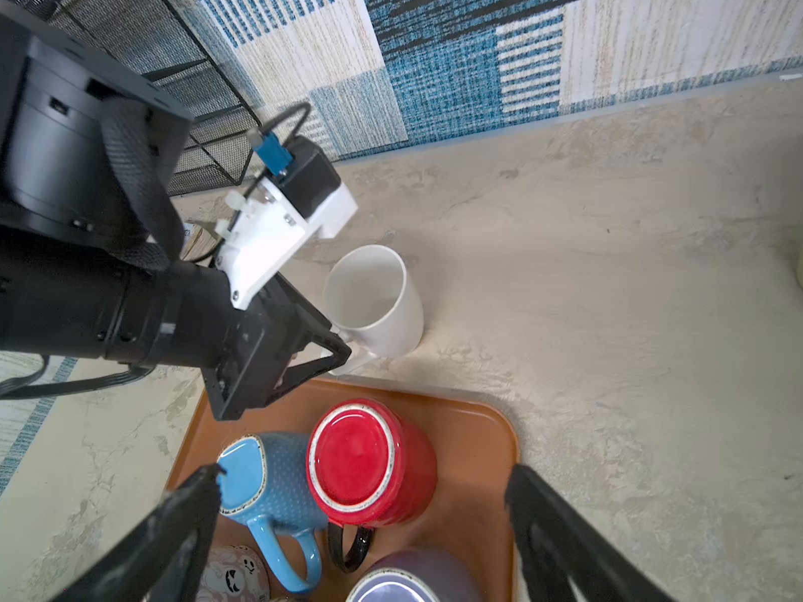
If the white mug @ column 391, row 324 were shoved sideways into the blue mug @ column 266, row 498, which side of the white mug @ column 391, row 324 would take the hit, left or right, as the camera sees it?
Answer:
left
Going by the picture, should the blue mug @ column 266, row 498 be shifted right or left to make it less off-centre?
Answer:
right
Suppose the wrist-camera picture is spun 180 degrees. Of the blue mug @ column 266, row 498 or the white mug @ column 391, row 324, which ends up closer to the image's top?
Answer:
the blue mug
